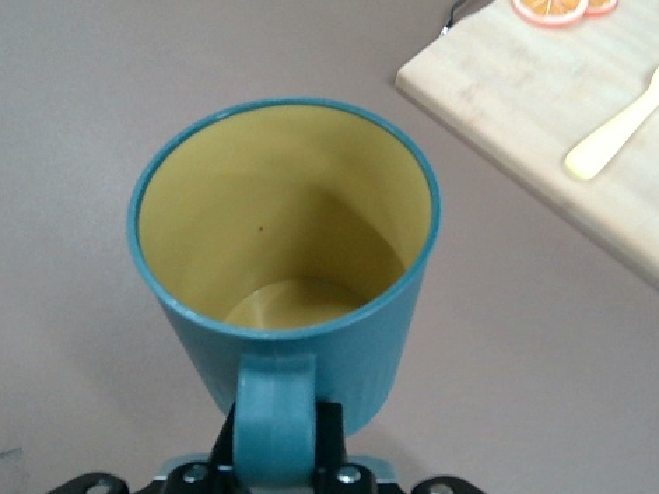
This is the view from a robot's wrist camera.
(1) Locate the cup with one point. Return JSON.
Solution: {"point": [288, 259]}
(2) Is it the case that the point at column 196, row 440 is closer to the camera than the point at column 570, row 154? Return JSON.
Solution: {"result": true}
(3) How far apart, point to point, are the point at column 128, row 263 and the point at column 354, row 140, in inches? A rough figure will do. Return JSON.
Solution: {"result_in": 9}
